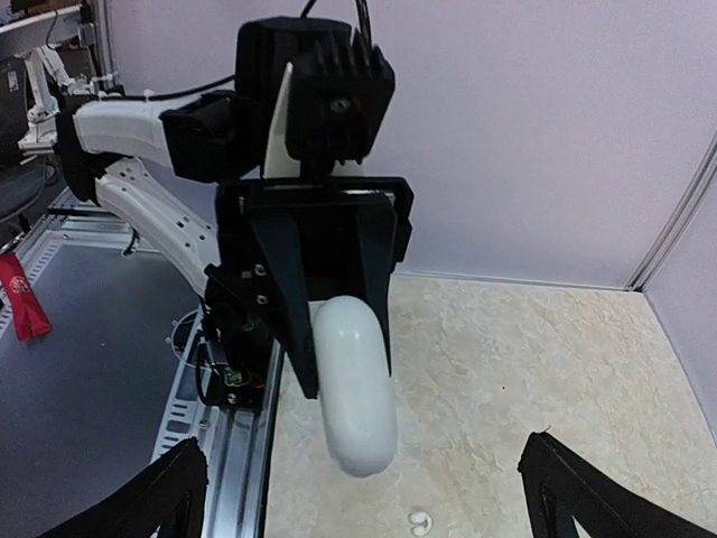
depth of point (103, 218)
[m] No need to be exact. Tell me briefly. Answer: About 0.64 m.
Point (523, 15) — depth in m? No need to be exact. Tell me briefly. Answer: It's 0.38 m away.
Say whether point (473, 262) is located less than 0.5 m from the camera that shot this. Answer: No
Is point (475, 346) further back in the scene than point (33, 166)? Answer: No
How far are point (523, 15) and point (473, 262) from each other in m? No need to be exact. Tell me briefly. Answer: My estimate is 0.43 m.
